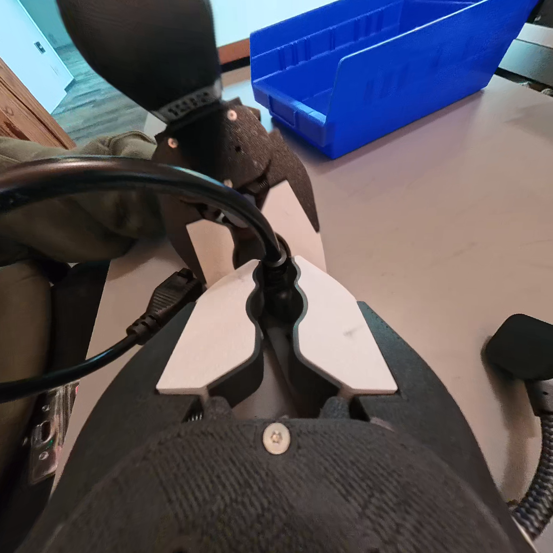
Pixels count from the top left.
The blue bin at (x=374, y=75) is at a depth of 23.6 cm.
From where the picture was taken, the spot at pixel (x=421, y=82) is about 27.3 cm away.
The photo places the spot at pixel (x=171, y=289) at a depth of 18.9 cm.
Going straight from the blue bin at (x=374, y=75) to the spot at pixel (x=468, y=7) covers 10.9 cm.
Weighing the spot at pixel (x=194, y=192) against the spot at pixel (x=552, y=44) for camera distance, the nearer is the spot at pixel (x=194, y=192).
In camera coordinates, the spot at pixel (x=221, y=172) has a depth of 14.6 cm.
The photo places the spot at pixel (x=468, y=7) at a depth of 23.0 cm.
